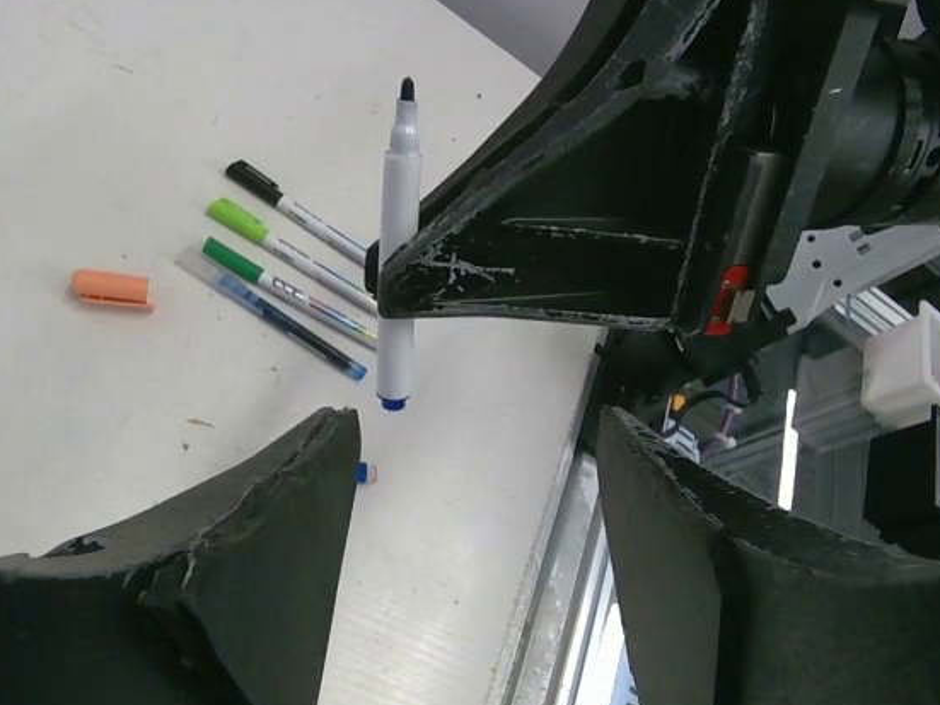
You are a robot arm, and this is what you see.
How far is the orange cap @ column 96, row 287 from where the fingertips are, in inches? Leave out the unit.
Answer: 12.6
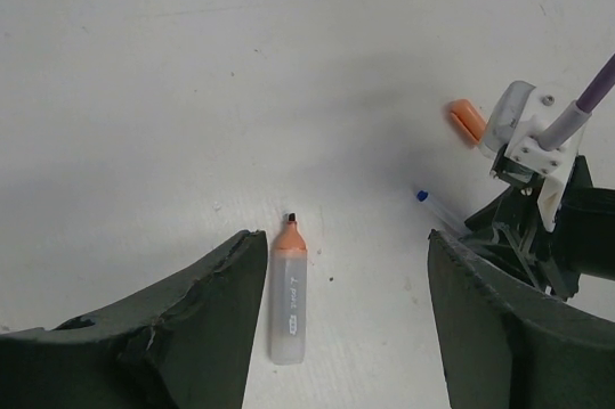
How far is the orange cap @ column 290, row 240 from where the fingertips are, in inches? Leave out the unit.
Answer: 6.7
